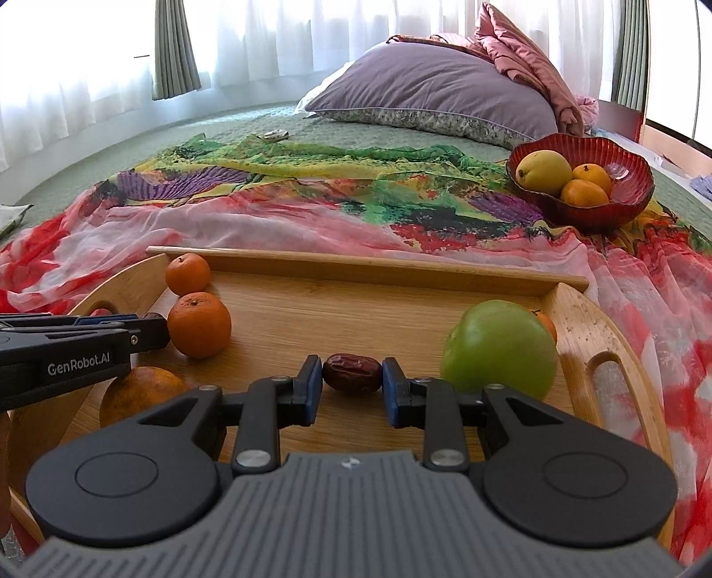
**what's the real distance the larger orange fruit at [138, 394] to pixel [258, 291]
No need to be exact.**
0.13 m or so.

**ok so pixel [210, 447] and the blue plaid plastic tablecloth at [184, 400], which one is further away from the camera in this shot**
No blue plaid plastic tablecloth in view, so I can't say.

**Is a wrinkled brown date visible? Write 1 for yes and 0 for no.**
1

